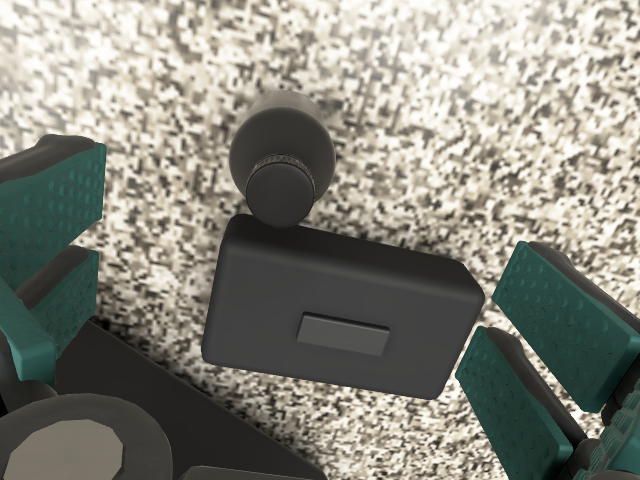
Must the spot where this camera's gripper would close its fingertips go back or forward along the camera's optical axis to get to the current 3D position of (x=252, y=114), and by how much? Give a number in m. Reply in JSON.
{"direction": "forward", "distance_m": 0.089}

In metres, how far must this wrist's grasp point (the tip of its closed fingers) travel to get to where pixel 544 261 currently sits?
0.064

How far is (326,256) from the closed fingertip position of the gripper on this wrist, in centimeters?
15.3

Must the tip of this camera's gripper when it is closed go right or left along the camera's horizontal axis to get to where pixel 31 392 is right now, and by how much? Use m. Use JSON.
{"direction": "left", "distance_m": 0.025}

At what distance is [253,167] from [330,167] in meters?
0.047

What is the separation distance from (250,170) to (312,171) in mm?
28

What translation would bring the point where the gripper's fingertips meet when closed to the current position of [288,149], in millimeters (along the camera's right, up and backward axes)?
(-10, 50, -68)

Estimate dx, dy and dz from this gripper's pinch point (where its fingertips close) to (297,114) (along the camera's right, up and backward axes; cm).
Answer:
(-0.6, 6.9, -8.2)

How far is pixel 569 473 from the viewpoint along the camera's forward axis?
99mm

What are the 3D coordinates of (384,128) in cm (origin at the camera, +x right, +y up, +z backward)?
(4.3, 7.5, -29.9)

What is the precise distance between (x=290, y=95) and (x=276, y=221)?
107mm

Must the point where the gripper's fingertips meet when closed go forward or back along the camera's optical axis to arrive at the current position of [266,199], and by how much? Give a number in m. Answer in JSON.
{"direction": "forward", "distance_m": 0.049}

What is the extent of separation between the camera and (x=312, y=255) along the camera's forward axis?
27.9 cm

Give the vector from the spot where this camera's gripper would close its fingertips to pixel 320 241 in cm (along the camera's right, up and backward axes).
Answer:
(0.5, 0.9, -17.0)

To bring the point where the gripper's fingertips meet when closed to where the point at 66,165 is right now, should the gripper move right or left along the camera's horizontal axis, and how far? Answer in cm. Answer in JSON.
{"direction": "left", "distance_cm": 4.8}

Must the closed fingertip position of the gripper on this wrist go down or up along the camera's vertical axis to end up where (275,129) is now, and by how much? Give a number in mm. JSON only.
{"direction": "up", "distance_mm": 60}

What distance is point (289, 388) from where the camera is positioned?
0.386m

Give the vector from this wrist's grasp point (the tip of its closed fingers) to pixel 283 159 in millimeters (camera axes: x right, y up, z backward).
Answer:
(-10, 42, -48)

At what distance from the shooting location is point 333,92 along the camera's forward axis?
0.287m

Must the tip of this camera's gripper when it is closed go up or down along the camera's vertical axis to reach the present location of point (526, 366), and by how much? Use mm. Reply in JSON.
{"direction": "down", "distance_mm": 25}
